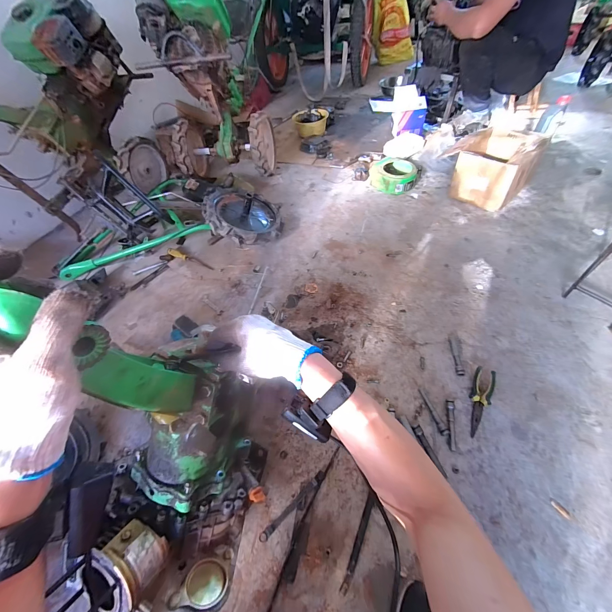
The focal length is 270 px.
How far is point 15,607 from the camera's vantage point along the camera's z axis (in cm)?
20.9

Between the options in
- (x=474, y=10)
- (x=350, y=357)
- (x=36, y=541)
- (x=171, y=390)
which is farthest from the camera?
(x=474, y=10)

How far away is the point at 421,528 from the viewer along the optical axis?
28.3cm

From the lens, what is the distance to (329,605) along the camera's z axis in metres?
0.556

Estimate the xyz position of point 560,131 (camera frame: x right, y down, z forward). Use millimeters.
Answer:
(1626, -1115, 1743)

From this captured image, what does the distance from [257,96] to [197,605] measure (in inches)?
109.09

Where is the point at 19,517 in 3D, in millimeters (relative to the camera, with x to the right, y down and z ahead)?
(-223, 164, 212)

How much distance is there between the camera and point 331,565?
59.1 cm

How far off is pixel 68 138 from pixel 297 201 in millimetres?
1003

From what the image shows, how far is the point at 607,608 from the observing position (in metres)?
0.523

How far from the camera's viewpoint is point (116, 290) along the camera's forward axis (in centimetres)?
103.2

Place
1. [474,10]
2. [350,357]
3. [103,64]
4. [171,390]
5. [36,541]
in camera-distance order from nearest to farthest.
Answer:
[36,541]
[171,390]
[350,357]
[103,64]
[474,10]

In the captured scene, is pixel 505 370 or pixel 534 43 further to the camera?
pixel 534 43

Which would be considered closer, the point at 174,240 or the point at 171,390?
the point at 171,390

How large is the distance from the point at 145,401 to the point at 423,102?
2063 millimetres

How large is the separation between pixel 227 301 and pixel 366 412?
80.9 cm

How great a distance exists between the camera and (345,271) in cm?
111.8

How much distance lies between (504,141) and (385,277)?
38.40 inches

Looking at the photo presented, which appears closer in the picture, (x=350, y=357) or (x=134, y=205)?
(x=350, y=357)

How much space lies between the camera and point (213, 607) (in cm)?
46.6

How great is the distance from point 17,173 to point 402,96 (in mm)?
1985

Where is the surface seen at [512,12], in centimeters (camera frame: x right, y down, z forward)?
(104.7, -148.9, 138.6)

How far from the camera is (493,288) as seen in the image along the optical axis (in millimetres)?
1020
